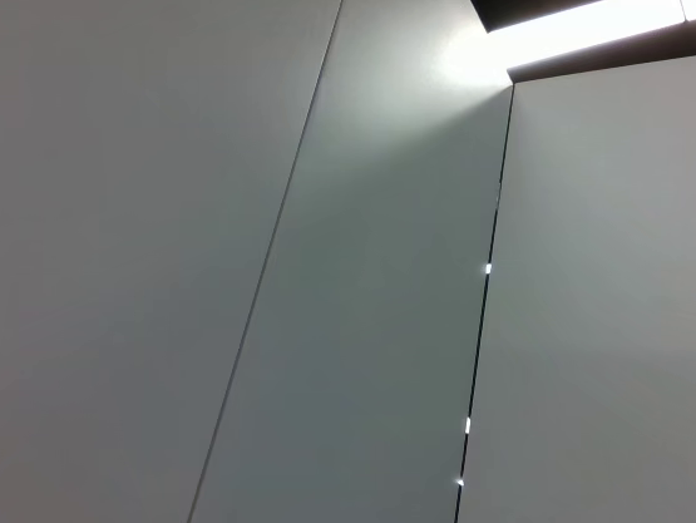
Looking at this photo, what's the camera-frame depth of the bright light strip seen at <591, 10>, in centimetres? 279.5 centimetres
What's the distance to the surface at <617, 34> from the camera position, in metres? 2.842 metres
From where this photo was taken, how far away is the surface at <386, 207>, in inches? 31.3 inches
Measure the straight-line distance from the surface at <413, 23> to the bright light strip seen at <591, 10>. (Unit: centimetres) 214.9 centimetres
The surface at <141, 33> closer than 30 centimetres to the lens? nope
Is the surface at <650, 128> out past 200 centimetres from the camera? nope
